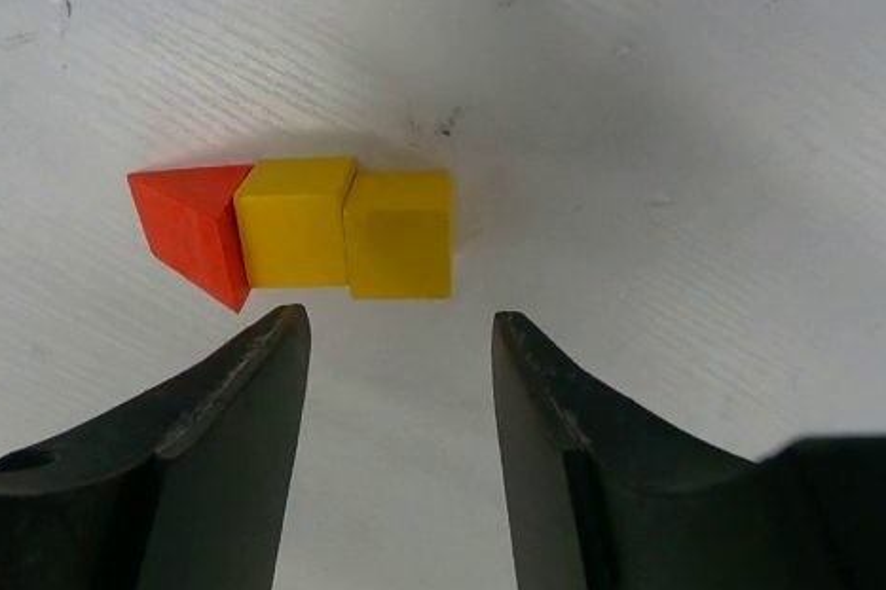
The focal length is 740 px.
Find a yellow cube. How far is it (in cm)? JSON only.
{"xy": [289, 200], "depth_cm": 16.9}
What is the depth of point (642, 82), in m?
0.180
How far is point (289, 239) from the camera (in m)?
0.173
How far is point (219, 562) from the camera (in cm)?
9.4
